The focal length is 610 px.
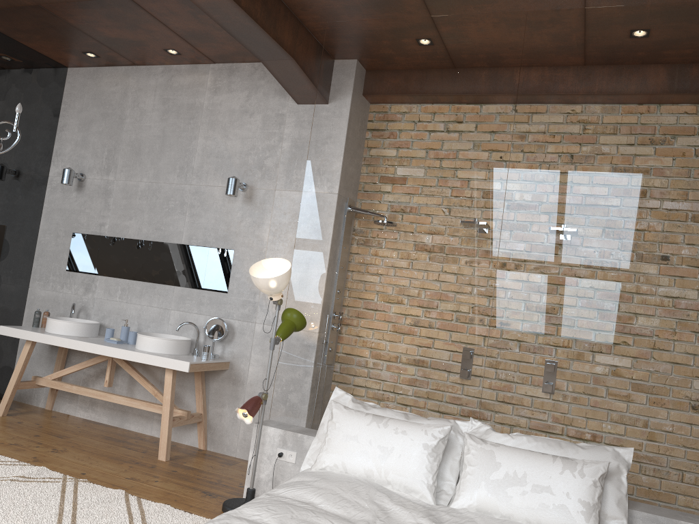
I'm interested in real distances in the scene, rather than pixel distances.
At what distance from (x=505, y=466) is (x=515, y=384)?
0.67 metres

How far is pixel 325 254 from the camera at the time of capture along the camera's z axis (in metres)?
4.18

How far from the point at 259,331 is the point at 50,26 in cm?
317

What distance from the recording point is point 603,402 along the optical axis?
3.44m

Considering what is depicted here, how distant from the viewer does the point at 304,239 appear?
4.25 meters

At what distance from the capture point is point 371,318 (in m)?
4.00

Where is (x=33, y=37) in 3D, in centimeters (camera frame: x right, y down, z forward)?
(-285, -203, 547)

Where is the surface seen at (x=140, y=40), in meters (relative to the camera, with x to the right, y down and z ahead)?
(-1.80, -1.91, 5.21)

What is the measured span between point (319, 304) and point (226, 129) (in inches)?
82.9

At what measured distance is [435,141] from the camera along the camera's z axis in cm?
399

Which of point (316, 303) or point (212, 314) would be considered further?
point (212, 314)

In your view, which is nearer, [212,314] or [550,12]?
[550,12]

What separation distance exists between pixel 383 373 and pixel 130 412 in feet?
8.78

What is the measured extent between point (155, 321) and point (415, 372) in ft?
8.68

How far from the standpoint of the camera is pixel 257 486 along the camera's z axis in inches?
154

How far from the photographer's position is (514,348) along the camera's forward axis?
12.0ft

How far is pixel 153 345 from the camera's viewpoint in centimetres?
481

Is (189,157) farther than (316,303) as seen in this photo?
Yes

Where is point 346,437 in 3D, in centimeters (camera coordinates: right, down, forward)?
(-2, 97, 334)

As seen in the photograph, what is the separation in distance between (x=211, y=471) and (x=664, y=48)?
4103 mm

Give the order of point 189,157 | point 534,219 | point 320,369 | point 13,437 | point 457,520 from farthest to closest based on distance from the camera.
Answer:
point 189,157 → point 13,437 → point 320,369 → point 534,219 → point 457,520

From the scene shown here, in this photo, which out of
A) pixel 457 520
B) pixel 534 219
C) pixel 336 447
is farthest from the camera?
pixel 534 219

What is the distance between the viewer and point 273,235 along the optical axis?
16.6 ft
